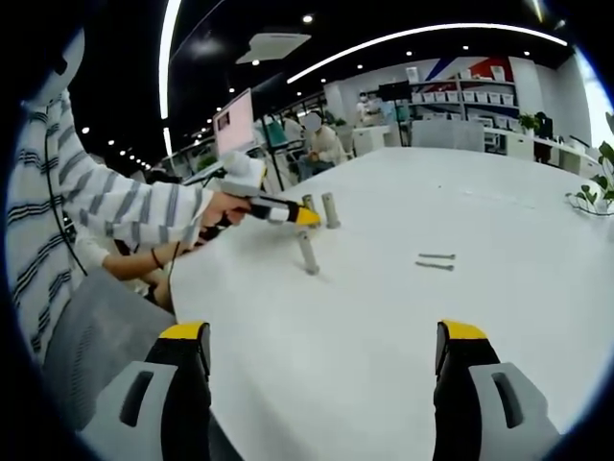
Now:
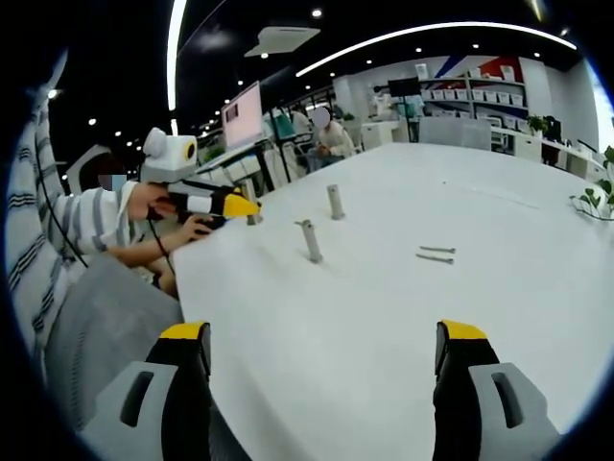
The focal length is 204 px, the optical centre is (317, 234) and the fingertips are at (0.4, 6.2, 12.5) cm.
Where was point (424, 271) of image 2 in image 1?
[423, 279]
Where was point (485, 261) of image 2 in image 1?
[485, 266]
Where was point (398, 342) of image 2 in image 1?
[399, 350]
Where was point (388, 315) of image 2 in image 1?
[388, 325]
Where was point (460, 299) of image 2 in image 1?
[462, 305]
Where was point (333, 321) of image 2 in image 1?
[332, 333]
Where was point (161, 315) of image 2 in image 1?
[156, 327]
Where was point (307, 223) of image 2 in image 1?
[303, 234]
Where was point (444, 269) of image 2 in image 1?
[444, 276]
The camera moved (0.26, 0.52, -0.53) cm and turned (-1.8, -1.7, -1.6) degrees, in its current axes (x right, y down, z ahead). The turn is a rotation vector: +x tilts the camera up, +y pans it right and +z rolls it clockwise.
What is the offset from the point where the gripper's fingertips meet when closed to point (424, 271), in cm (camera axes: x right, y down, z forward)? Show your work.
In image 1: (423, 279)
Lens distortion: too large to triangulate
Estimated depth ≈ 22.1 cm
Right of the camera ≈ 13.1 cm
Down from the camera ≈ 4.5 cm
Offset = (right, down, depth) - fingertips = (13.1, 4.5, 22.1) - (0.4, 6.2, 12.5) = (12.7, -1.7, 9.6) cm
Between the fingers? no
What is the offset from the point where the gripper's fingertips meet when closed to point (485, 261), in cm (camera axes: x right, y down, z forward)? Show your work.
In image 1: (485, 266)
Lens distortion: too large to triangulate
Estimated depth ≈ 19.6 cm
Right of the camera ≈ 22.0 cm
Down from the camera ≈ 3.5 cm
Offset = (right, down, depth) - fingertips = (22.0, 3.5, 19.6) - (0.4, 6.2, 12.5) = (21.6, -2.7, 7.1) cm
Between the fingers? no
